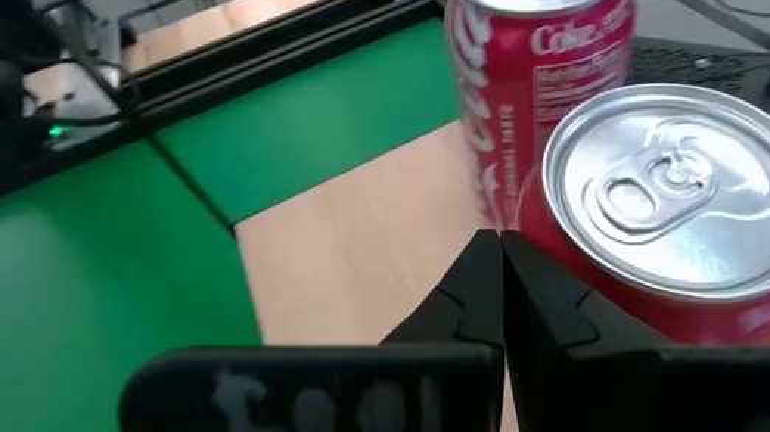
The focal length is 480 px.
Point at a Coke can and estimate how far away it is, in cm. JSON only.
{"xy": [542, 6], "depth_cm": 14.2}
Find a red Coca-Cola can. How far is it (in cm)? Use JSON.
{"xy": [676, 198], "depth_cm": 10.9}
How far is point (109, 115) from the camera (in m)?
0.38
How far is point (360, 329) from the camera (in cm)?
21.0
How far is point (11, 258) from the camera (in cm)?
32.5
